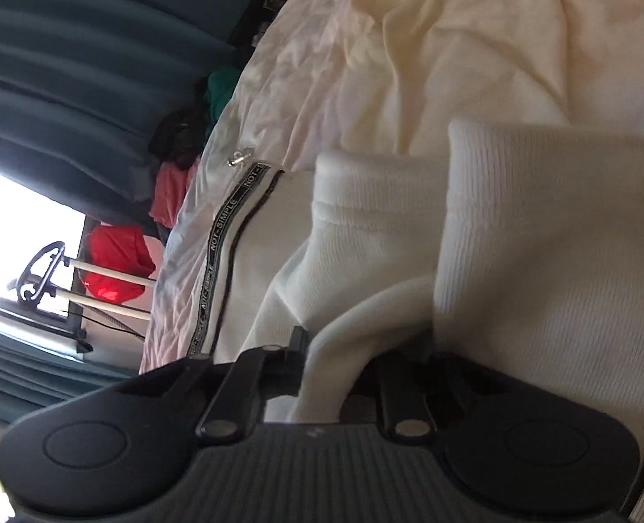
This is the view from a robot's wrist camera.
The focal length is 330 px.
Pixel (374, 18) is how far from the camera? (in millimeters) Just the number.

219

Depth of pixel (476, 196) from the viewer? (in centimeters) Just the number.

7.2

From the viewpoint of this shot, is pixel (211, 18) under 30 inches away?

no

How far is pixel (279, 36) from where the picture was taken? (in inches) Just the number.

15.7

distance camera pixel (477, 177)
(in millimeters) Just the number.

71

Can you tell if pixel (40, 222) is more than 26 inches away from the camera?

yes

